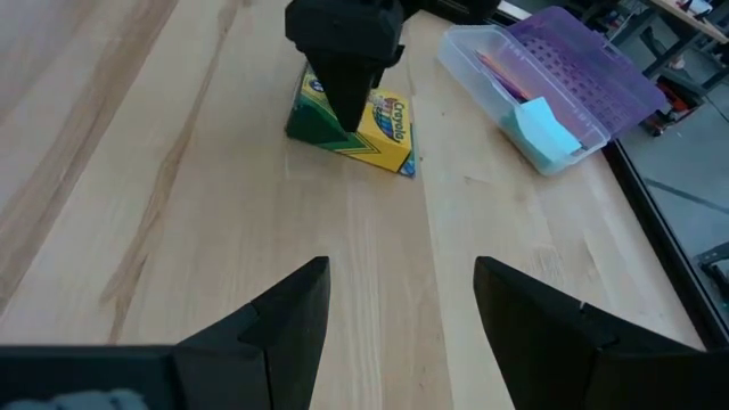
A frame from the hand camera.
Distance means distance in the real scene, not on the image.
The straight-line distance between the spot at x=414, y=116 and the spot at x=647, y=41 is 3.509 meters.
Straight-line distance, the spot at x=429, y=253 to the spot at x=308, y=338: 0.211 meters.
Looking through the camera, the spot at x=308, y=338 is about 0.081 meters away.
